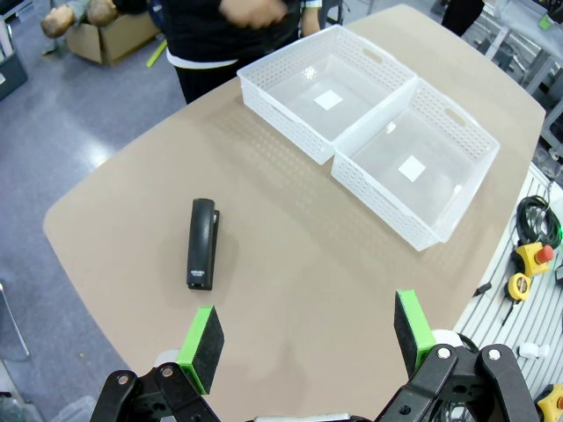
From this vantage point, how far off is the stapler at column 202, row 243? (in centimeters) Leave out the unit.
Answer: 39.8
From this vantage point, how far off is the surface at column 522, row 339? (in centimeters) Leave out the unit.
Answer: 55.4
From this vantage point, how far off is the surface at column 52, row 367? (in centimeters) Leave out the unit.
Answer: 106.5
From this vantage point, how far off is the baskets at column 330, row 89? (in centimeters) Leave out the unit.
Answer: 61.1
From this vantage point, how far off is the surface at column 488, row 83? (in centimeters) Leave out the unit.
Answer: 72.3
